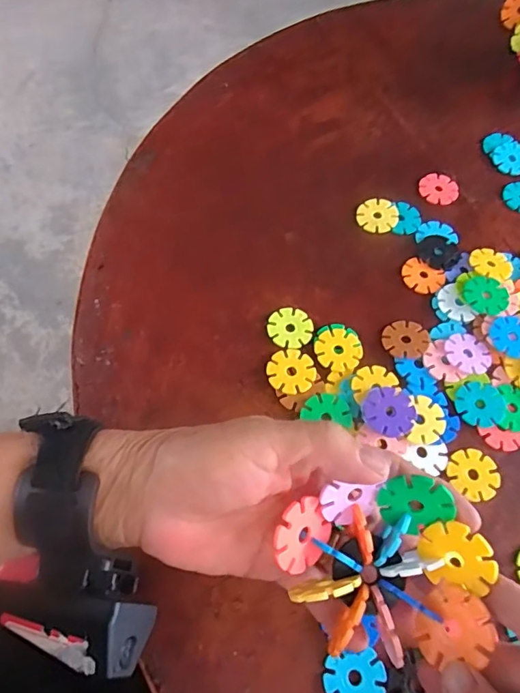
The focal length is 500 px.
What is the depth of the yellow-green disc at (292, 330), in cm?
34.5
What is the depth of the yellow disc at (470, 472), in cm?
30.5
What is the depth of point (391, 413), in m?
0.311
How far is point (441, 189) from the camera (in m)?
0.414
